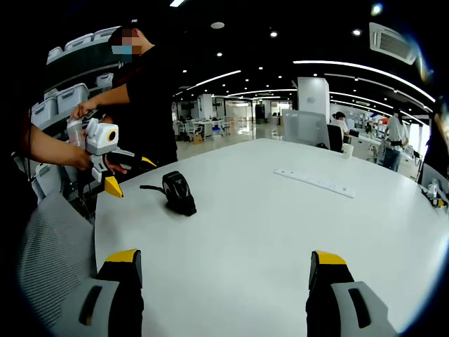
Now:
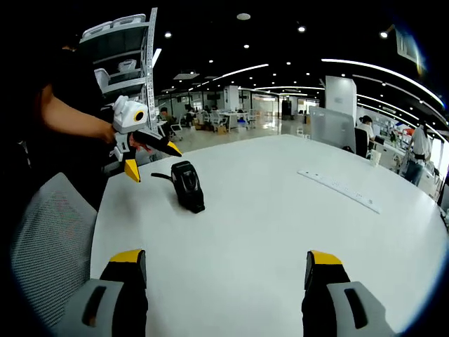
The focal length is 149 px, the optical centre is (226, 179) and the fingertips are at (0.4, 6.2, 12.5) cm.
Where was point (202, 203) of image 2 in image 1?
[194, 207]
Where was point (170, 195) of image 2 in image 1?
[162, 203]
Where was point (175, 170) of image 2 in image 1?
[167, 180]
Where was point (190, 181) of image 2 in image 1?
[182, 188]
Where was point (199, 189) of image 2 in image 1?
[189, 195]
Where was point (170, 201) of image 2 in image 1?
[163, 208]
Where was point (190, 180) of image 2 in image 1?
[182, 187]
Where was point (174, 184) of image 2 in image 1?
[165, 193]
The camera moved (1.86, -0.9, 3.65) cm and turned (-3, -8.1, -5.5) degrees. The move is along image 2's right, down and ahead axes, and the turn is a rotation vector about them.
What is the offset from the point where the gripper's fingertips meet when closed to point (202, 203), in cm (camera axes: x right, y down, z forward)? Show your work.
Same point in image 1: (194, 207)
Lens distortion: too large to triangulate
Depth by eye ~ 29.3 cm
Right of the camera = (x - centre x) * depth / focal length = (202 - 226) * 29.3 / 149 = -4.7 cm
Down from the camera = (y - centre y) * depth / focal length = (203 - 179) * 29.3 / 149 = 4.7 cm
Offset = (right, down, depth) - fingertips = (-4.7, 4.7, 29.3) - (0.4, 6.2, 12.5) = (-5.1, -1.5, 16.8) cm
Would closing now pinch that exact spot? no
